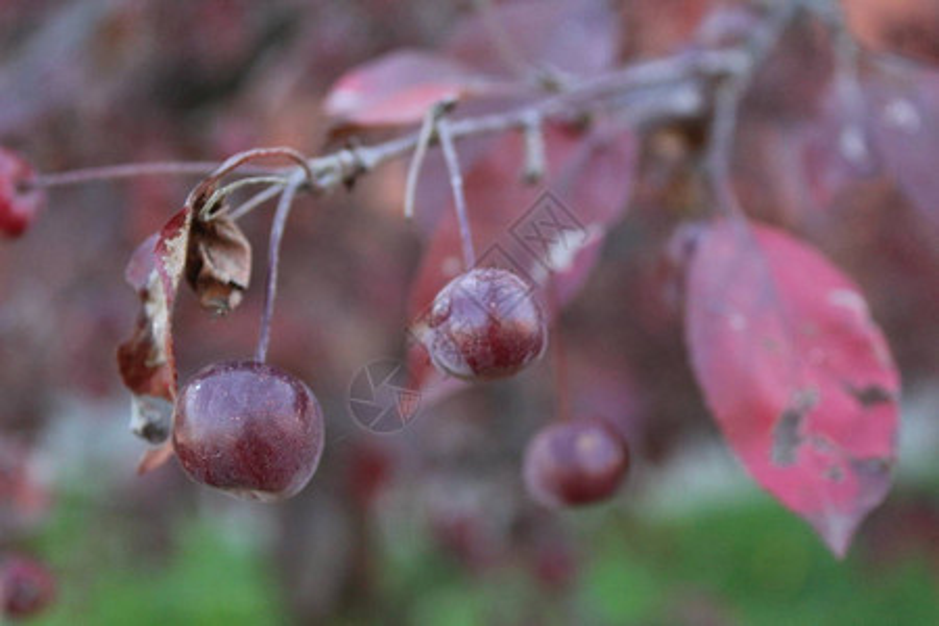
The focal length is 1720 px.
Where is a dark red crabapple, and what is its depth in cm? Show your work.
Position in the image: (249, 430)
Edges: (176, 401), (318, 458)
Span in the image = √((318 - 176)² + (458 - 401)²) = 153 px
Actual span ≈ 1.2 cm
Distance from the camera = focal length × actual span / span in the image = 1720 × 1.2 / 153 = 13.5 cm
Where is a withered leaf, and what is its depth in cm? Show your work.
Position in the image: (155, 324)
Edges: (147, 468), (176, 213)
Span in the image = √((176 - 147)² + (468 - 213)²) = 257 px
Actual span ≈ 2.2 cm
Distance from the camera = focal length × actual span / span in the image = 1720 × 2.2 / 257 = 14.7 cm
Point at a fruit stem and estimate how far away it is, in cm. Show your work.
Position in the image: (274, 268)
Edges: (259, 362), (291, 184)
Span in the image = √((291 - 259)² + (362 - 184)²) = 181 px
Actual span ≈ 1.5 cm
Distance from the camera = focal length × actual span / span in the image = 1720 × 1.5 / 181 = 14.3 cm
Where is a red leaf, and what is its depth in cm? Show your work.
Position in the image: (791, 372)
Edges: (725, 222), (858, 522)
Span in the image = √((858 - 725)² + (522 - 222)²) = 328 px
Actual span ≈ 3.3 cm
Distance from the camera = focal length × actual span / span in the image = 1720 × 3.3 / 328 = 17.3 cm
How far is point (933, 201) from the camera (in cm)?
19.0
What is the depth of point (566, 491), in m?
0.181
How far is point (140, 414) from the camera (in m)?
0.151
